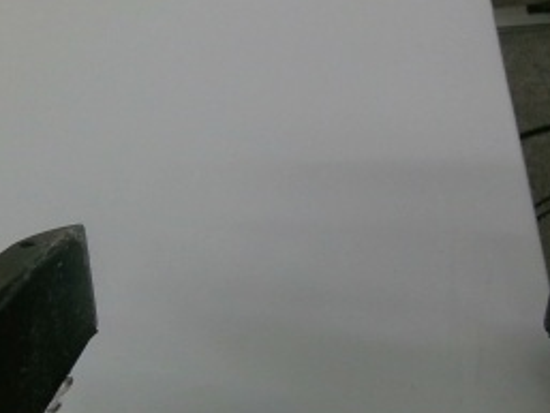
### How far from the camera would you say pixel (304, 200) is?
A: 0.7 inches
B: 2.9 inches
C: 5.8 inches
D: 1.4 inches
C

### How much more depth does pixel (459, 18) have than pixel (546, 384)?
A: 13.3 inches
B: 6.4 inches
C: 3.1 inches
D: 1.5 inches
C

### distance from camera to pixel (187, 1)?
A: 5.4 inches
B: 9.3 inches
B

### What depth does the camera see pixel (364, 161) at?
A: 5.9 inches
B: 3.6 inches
A

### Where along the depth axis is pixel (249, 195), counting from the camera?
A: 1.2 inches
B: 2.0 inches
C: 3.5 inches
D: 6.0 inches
D

